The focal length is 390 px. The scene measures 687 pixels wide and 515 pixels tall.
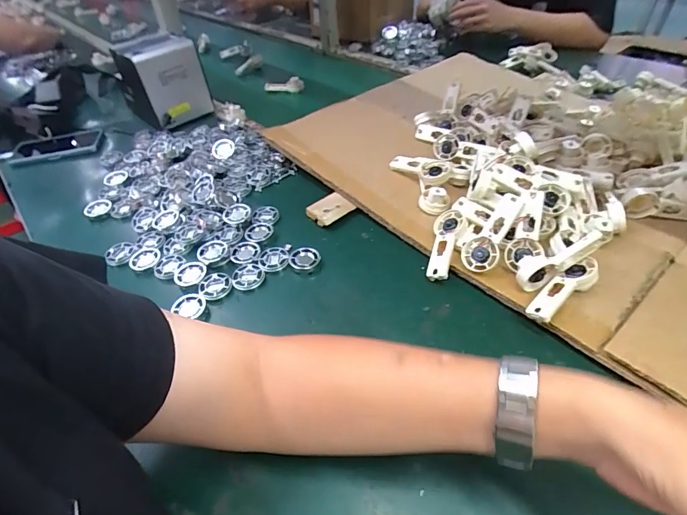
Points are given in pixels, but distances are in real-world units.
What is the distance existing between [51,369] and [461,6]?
1.363 metres

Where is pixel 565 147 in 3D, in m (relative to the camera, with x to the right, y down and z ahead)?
(0.310, -0.154, 0.550)

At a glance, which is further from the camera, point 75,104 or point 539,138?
point 75,104

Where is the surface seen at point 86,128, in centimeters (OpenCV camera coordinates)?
(-54.4, -27.2, 82.9)

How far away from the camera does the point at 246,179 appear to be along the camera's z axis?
2.072 ft

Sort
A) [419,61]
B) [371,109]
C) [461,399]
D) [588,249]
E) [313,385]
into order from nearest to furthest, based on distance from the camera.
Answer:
1. [461,399]
2. [313,385]
3. [588,249]
4. [371,109]
5. [419,61]

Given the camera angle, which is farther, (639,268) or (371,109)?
(371,109)

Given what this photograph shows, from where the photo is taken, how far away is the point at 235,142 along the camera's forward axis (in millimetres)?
723

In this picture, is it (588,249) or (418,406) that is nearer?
(418,406)

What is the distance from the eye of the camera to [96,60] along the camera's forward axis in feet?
3.959

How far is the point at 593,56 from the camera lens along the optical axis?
45.65 inches

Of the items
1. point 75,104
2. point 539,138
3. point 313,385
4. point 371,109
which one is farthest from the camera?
point 75,104

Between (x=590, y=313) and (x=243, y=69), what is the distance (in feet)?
3.504

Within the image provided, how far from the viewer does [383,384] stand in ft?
0.879

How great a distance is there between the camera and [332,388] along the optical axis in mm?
278

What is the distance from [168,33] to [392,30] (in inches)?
27.02

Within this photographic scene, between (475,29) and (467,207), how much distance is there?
94.4 centimetres

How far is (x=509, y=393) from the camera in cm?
23.9

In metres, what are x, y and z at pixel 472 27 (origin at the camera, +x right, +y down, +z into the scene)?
(0.383, -0.681, 1.168)

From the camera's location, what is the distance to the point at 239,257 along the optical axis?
20.10 inches

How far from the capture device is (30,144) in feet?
2.702

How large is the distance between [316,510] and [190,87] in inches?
30.94

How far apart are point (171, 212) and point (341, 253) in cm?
26.5
